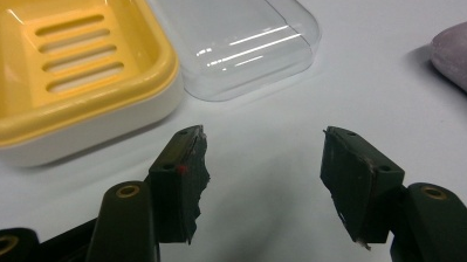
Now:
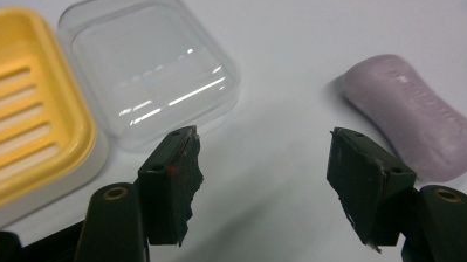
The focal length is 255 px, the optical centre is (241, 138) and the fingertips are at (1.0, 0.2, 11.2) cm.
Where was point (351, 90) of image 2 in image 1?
[443, 52]
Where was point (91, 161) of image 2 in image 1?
[166, 99]
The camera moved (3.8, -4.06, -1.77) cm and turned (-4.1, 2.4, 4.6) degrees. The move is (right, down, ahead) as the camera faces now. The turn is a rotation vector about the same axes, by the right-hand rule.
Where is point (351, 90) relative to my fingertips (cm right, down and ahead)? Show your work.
Match in image 1: (443, 52)
Lens distortion: small
Without the rotation = (443, 52) rotated by (4.1, -2.4, -4.6) degrees = (424, 19)
Parallax in x = 424 - 351 = 73 px
Pixels from centre = 424 - 241 = 183 px
Depth = (focal length × move right - pixels from centre × move ahead) / parallax = (255 × 3.8 - 183 × (-1.77)) / 73 = (969 - (-323.91)) / 73 = 1292.91 / 73 = 17.7 cm
Right of the camera = (x - centre x) × depth / focal length = (351 - 241) × 17.7 / 255 = 7.6 cm
Down from the camera = (y - centre y) × depth / focal length = (90 - 138) × 17.7 / 255 = -3.3 cm
From the fingertips = (right, down, depth) - fingertips = (7.6, -3.3, 17.7) - (1.0, 0.2, 11.2) = (6.6, -3.5, 6.5) cm
Between the fingers? no
